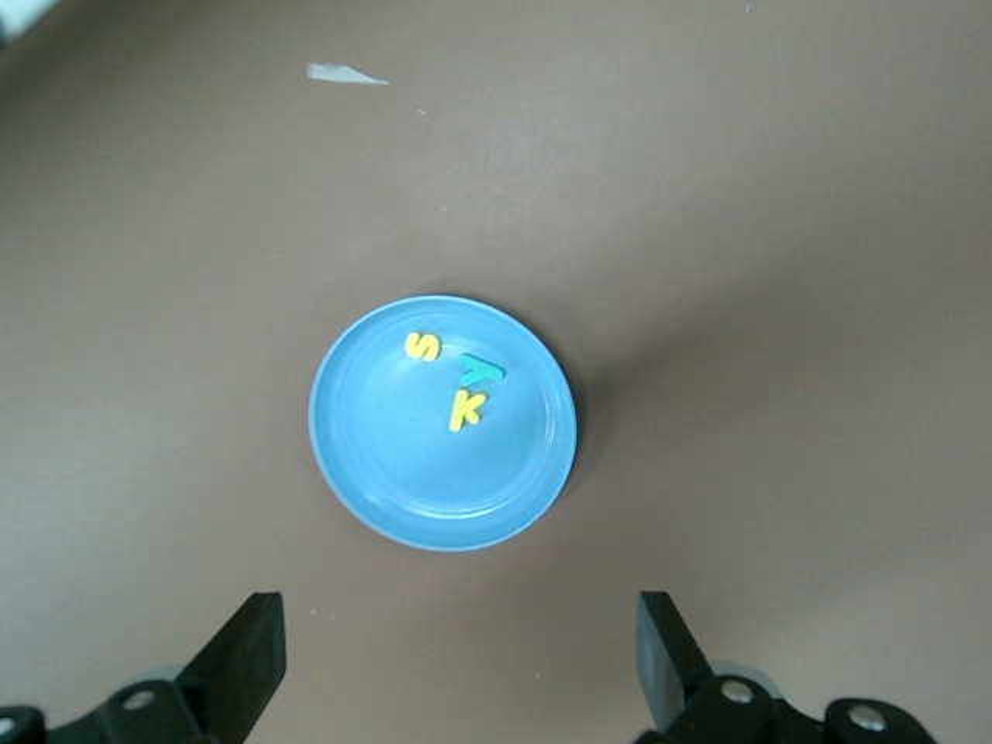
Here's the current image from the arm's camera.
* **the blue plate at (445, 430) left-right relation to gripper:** Left.
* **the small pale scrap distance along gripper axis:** 0.27 m.
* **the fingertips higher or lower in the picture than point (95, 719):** Higher.
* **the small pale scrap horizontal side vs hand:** Left.
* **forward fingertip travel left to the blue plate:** 0.29 m.
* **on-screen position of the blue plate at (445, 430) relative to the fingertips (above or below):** Above.
